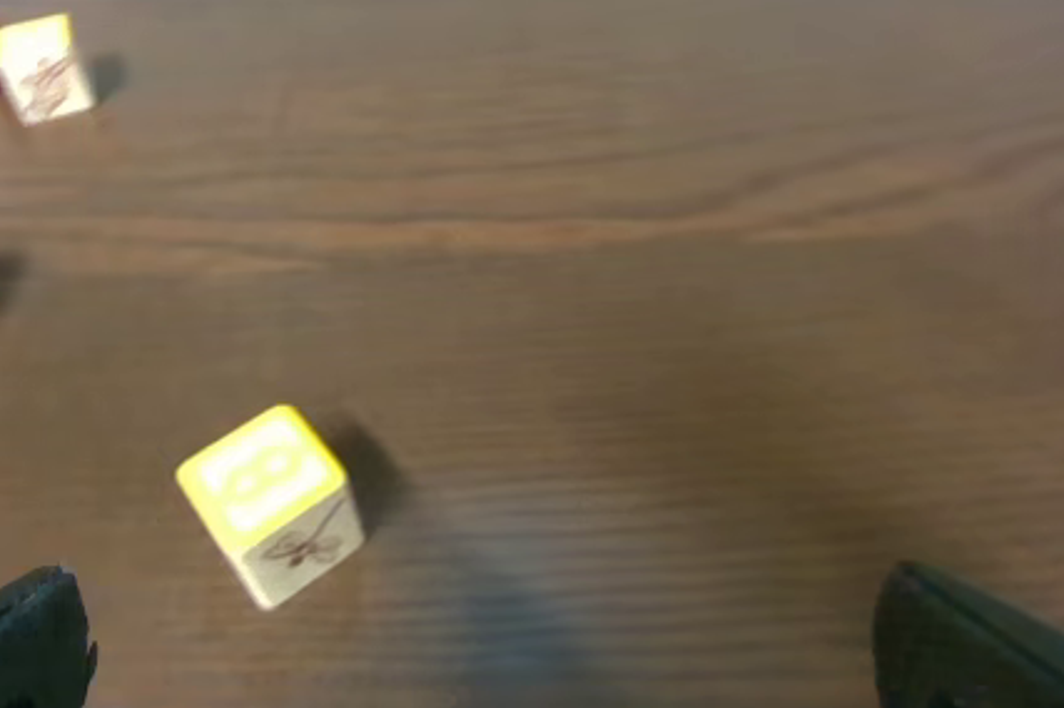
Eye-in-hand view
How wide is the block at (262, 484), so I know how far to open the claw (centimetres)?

approximately 3.1cm

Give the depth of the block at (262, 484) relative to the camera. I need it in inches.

approximately 7.2in

